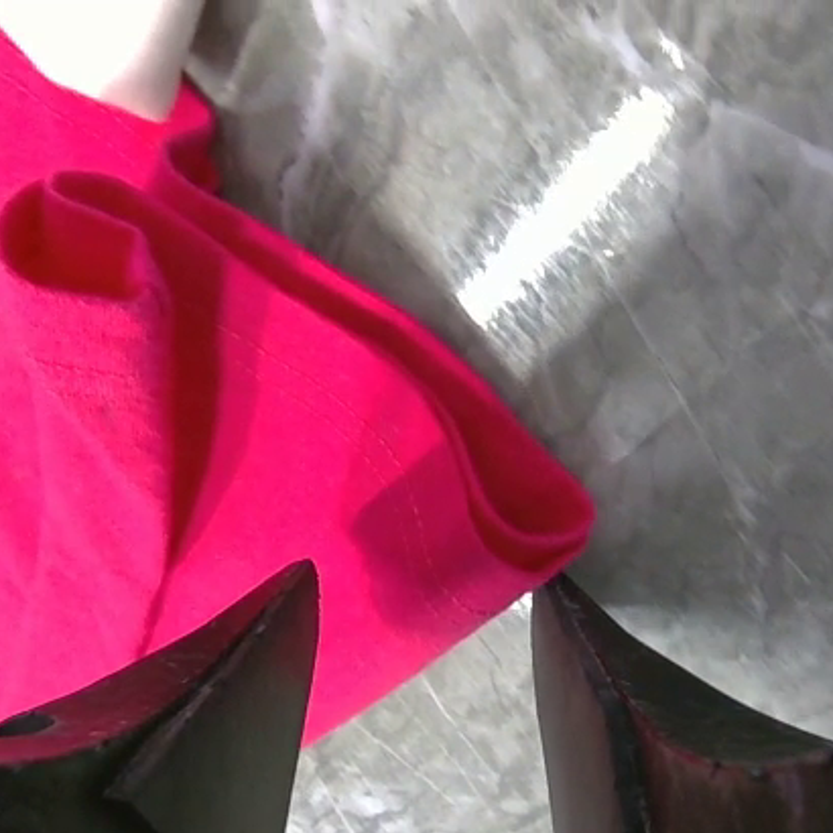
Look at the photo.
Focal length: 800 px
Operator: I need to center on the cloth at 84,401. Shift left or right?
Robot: Left, that's it.
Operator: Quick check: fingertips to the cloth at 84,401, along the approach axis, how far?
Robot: 0.6 cm forward.
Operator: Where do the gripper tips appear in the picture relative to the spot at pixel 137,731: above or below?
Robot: In the picture, the gripper tips are above the spot at pixel 137,731.
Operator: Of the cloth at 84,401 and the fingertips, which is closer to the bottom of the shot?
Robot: The fingertips are closer to the bottom edge than the cloth at 84,401.
